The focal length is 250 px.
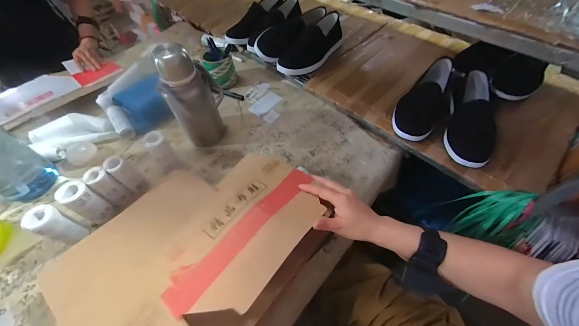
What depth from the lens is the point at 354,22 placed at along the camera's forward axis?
1.003m

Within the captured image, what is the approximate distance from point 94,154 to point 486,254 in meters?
0.850

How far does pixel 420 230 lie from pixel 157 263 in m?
0.411

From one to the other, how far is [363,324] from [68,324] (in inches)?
19.85

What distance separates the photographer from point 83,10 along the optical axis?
1.066 m

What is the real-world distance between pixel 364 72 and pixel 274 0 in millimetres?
477

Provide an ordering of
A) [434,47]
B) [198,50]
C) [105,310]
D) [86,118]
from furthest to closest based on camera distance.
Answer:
[198,50], [434,47], [86,118], [105,310]

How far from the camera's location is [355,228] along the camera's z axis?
1.302 ft

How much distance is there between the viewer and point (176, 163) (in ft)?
1.982

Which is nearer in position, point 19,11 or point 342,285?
point 342,285

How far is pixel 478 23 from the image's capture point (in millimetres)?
373

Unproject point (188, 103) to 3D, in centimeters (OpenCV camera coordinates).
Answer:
(-21.4, -12.7, 53.4)

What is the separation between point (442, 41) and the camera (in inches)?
34.03

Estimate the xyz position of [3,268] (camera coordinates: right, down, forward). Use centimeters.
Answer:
(-56.7, 20.8, 49.8)

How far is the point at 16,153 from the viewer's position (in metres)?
0.556

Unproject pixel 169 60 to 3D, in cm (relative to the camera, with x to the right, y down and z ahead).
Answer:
(-22.8, -19.4, 47.6)

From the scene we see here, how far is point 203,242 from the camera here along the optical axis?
38.9 cm

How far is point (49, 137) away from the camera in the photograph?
657 mm

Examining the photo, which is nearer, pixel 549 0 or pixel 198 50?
pixel 549 0

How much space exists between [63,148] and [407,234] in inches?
32.25

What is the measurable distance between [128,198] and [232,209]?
306 mm

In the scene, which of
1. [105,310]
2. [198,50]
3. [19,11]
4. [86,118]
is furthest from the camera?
[19,11]

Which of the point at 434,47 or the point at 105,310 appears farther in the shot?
the point at 434,47
